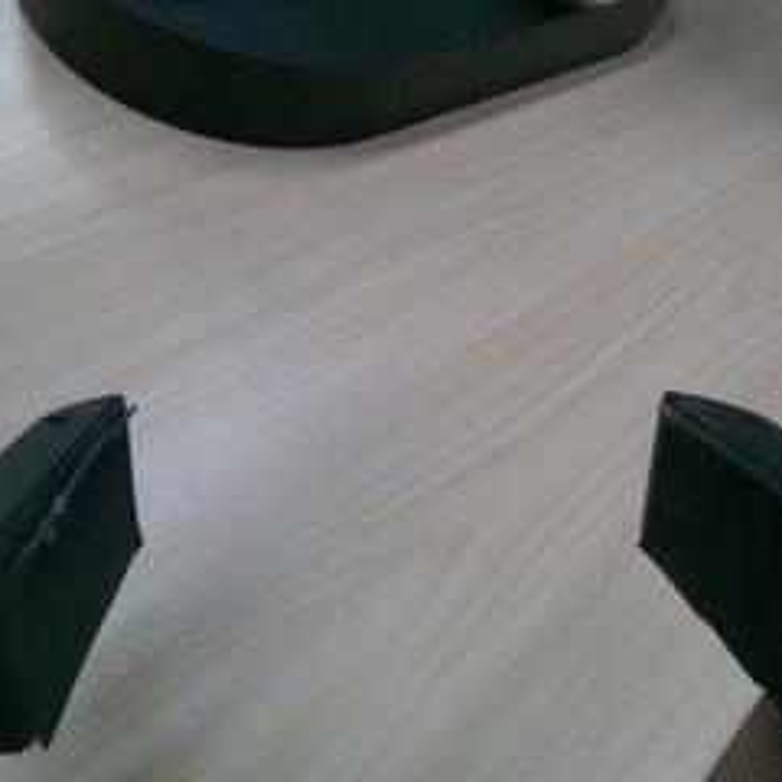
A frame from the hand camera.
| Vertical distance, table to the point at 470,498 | 0.0 inches |
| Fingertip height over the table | 1.9 inches |
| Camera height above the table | 5.7 inches |
